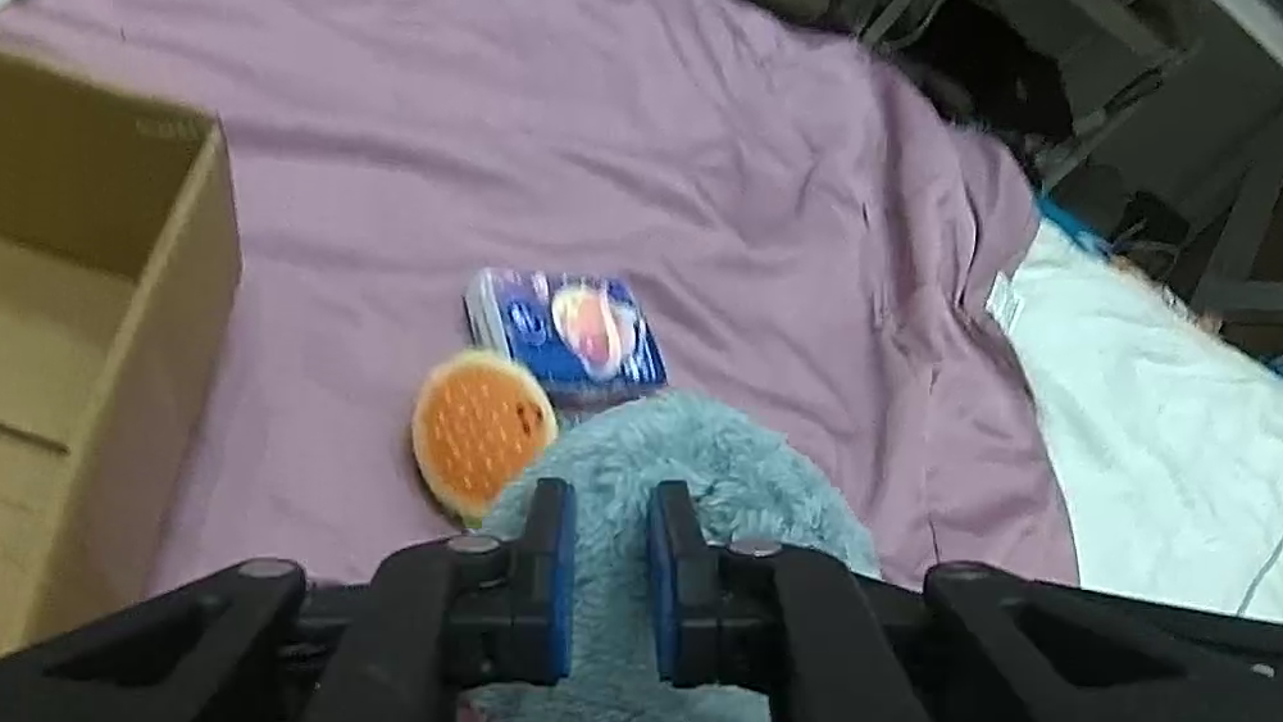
Judging by the image, how wide do you think the blue tissue pack at pixel (x=578, y=331) is?
Answer: 7.7 cm
Out of the white blanket at pixel (x=1184, y=453) and the purple bedsheet at pixel (x=444, y=71), which one is the farther away?
Answer: The white blanket
For this image, determine the depth of the blue tissue pack at pixel (x=578, y=331).
Answer: 37.0 cm
